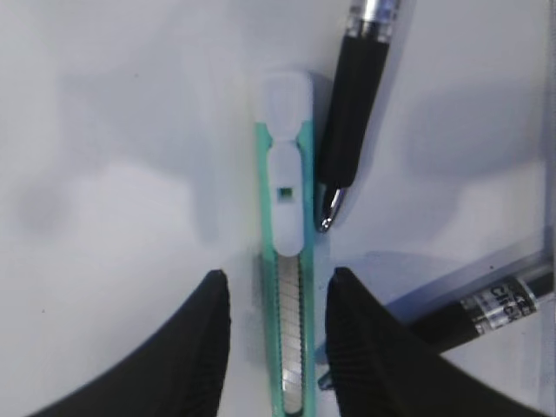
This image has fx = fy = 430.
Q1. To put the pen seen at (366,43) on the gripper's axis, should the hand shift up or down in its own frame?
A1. Up.

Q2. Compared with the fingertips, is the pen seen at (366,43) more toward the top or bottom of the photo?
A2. Top.

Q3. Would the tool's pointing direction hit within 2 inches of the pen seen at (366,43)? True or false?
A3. False.

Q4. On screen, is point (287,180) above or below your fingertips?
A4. Above.

